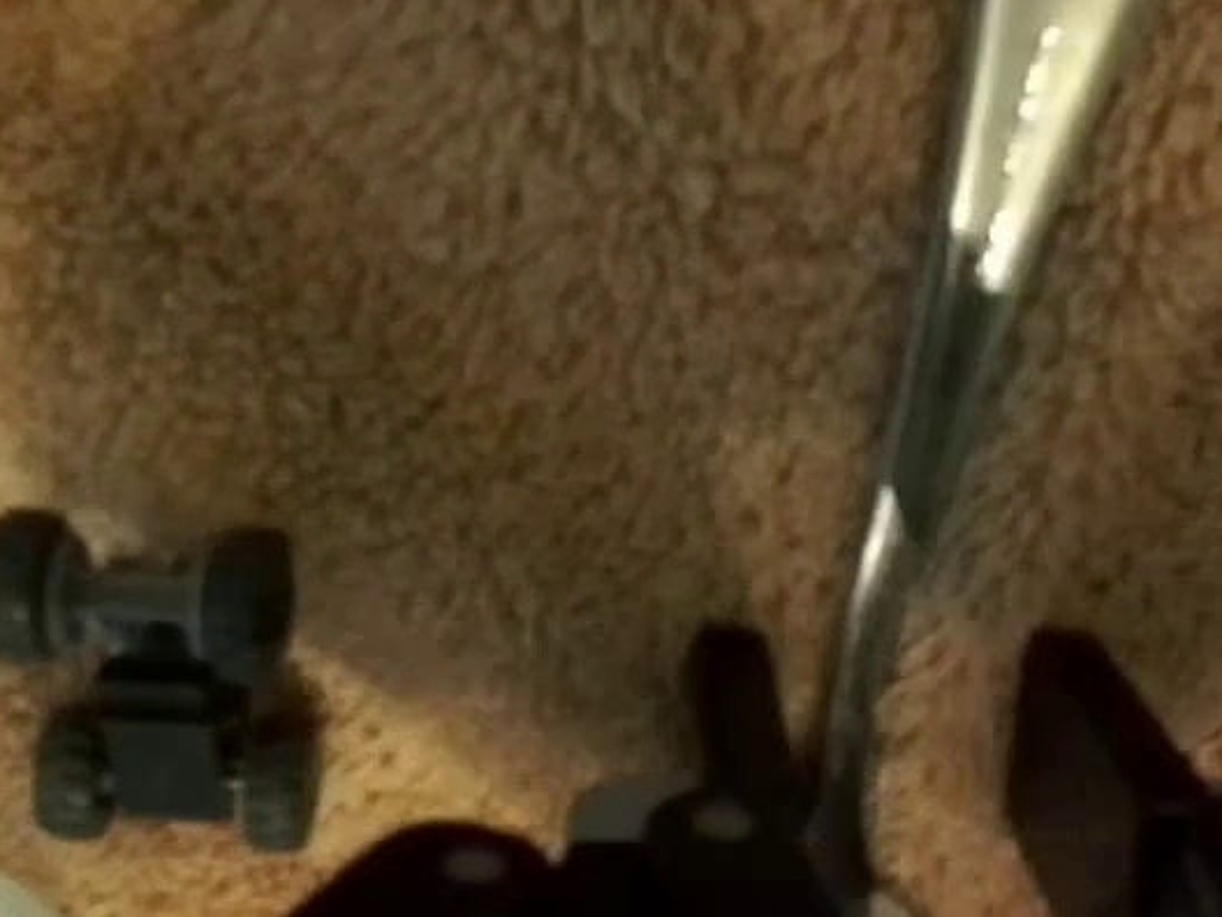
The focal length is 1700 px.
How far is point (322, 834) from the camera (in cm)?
16.8
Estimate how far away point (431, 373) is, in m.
0.152
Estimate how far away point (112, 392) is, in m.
0.152
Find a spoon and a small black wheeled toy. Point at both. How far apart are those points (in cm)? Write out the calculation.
Spoon: at (1056, 77), depth ≈ 14.2 cm
Small black wheeled toy: at (165, 677), depth ≈ 15.6 cm
Gap across the image ≈ 9.3 cm
Depth gap = 15.6 − 14.2 = 1.4 cm
Straight-line distance = √(gap across the image² + depth gap²) = √(9.3² + 1.4²) = 9.4 cm
